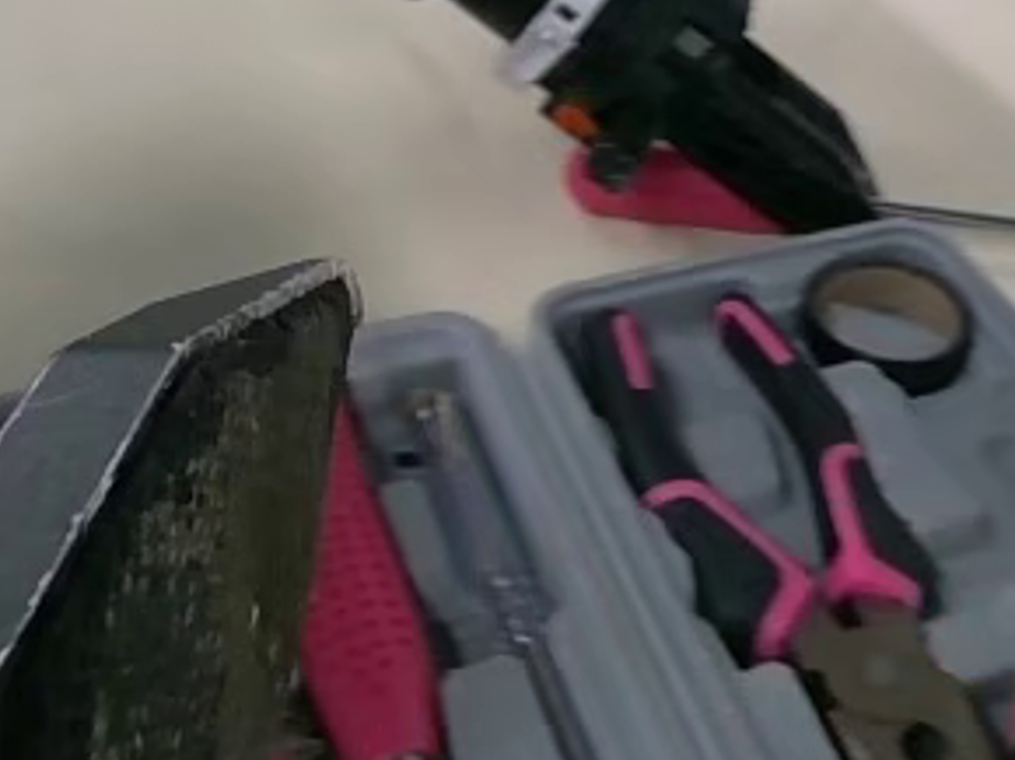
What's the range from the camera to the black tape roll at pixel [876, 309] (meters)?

0.347 m

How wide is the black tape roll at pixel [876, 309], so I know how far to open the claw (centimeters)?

4.3 cm

